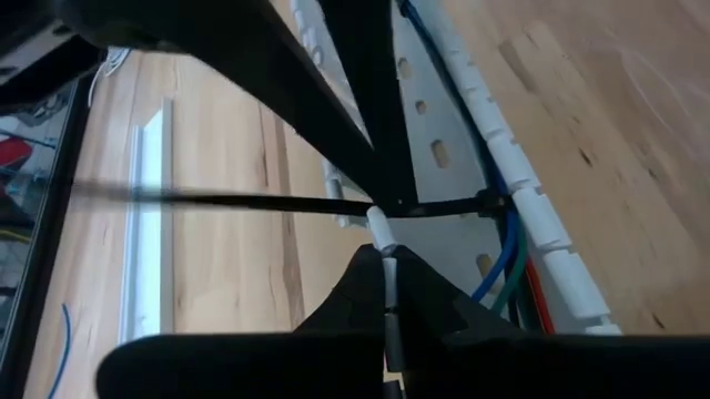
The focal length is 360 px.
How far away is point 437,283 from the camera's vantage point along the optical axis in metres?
0.080

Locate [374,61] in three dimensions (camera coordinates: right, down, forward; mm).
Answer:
(4, -31, 78)

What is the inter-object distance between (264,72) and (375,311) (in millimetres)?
51

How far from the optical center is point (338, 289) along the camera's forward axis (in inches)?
3.01

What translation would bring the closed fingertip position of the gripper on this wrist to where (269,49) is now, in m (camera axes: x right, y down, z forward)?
(-0.027, -0.048, -0.041)

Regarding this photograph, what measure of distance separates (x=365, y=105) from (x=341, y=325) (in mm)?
49

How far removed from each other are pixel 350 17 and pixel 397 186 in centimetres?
4.6

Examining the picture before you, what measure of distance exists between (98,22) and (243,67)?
0.024m

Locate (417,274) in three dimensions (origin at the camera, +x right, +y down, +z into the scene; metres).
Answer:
(0.014, 0.017, 0.085)

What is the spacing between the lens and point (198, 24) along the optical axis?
0.063 metres

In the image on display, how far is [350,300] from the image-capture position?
0.070 m

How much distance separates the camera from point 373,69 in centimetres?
7.9

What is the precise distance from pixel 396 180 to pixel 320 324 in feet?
0.167

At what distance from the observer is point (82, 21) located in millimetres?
60

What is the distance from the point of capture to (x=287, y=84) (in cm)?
7.4

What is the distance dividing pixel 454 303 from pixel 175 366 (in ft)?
0.167

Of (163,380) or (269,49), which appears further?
(269,49)

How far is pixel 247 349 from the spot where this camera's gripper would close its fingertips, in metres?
0.078

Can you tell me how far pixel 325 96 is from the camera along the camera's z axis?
0.079 meters

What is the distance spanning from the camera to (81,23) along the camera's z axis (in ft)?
0.198

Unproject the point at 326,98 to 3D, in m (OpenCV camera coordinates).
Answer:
(-0.007, -0.023, 0.079)

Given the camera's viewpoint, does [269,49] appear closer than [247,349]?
No

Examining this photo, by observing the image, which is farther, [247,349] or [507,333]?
[507,333]
